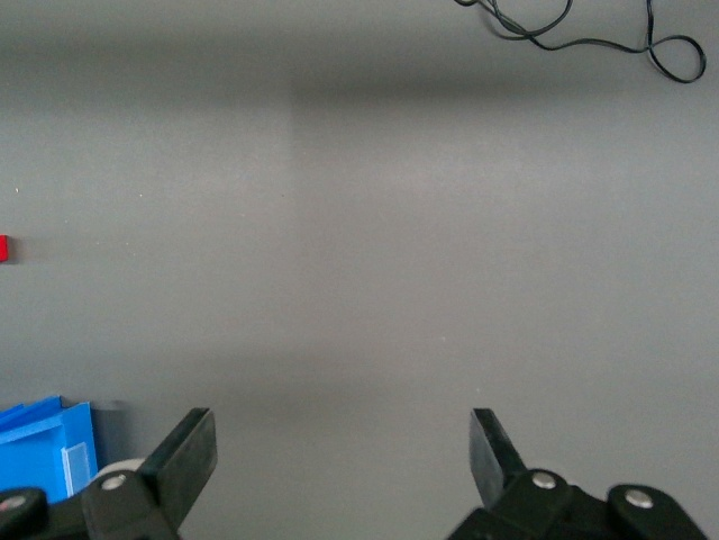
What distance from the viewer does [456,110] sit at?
55.7 centimetres

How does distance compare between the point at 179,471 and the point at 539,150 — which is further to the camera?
the point at 539,150

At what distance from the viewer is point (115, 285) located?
60.8 cm

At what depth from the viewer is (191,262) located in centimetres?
59.9

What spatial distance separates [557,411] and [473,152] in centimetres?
36.9

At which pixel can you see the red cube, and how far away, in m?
(3, 248), 0.609 m

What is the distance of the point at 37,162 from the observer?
595 millimetres

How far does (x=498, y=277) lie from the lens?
57.8 centimetres

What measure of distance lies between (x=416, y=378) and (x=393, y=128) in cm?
33.6

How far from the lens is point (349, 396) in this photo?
0.608 m

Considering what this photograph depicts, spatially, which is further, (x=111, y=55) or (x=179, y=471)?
(x=111, y=55)

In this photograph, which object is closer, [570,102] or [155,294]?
[570,102]

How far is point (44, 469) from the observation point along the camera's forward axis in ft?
1.992

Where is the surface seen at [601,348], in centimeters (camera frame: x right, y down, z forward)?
(32.2, 10.3, 58.2)

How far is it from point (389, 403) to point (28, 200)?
22.75 inches

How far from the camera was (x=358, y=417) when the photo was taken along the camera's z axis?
0.611m

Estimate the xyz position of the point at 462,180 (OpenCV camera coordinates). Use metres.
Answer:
(0.130, -0.119, 0.567)

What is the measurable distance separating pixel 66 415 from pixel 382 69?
23.83 inches
